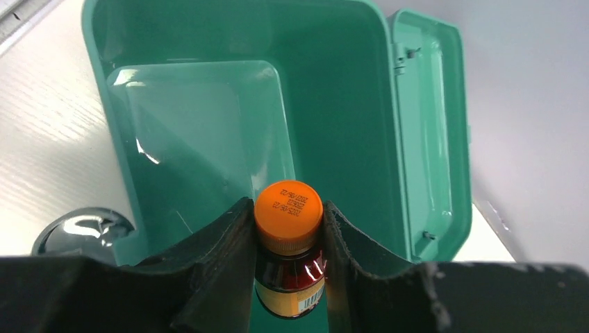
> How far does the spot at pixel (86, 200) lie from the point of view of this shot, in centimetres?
20.6 cm
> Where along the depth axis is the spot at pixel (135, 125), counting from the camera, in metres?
0.219 m
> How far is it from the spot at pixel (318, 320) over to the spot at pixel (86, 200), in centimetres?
18.7 cm
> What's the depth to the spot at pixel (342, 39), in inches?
8.1 in
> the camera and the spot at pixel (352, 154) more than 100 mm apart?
yes
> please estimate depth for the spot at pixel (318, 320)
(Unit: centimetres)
22.6 cm
